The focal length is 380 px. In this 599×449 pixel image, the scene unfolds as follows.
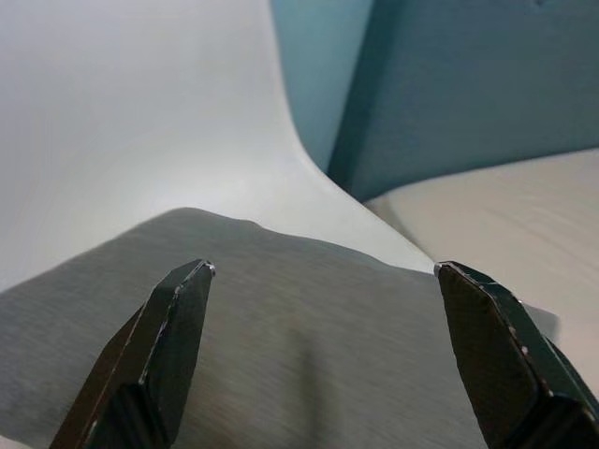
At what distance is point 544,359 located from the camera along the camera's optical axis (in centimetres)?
7.0

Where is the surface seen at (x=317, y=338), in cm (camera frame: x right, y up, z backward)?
(0.6, -6.7, -22.6)

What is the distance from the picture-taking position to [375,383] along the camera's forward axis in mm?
210

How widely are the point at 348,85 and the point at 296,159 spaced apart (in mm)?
151

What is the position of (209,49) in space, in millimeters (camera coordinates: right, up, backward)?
(-101, 182, -397)

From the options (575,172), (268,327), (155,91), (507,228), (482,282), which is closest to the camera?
(482,282)

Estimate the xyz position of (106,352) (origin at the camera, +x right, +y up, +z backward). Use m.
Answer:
(-0.039, -0.025, -0.074)

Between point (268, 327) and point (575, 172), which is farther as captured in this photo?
point (575, 172)

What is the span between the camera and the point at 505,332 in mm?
77

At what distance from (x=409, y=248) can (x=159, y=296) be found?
420 mm

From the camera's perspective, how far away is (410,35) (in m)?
0.482

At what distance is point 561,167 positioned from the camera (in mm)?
757

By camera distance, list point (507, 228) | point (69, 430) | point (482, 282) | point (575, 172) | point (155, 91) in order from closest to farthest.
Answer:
point (69, 430)
point (482, 282)
point (155, 91)
point (507, 228)
point (575, 172)

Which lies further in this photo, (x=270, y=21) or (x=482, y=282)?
(x=270, y=21)

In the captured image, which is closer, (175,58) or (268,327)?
(268,327)

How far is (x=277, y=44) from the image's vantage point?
43.9 cm

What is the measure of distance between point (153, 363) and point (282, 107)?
1.443 feet

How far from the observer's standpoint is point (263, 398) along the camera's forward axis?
0.201 m

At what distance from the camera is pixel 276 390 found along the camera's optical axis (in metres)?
0.205

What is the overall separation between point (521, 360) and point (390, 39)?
0.504 m

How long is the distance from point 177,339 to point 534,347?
2.82 inches

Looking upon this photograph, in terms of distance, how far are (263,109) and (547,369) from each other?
44.0 centimetres

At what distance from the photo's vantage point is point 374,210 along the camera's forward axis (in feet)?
1.935
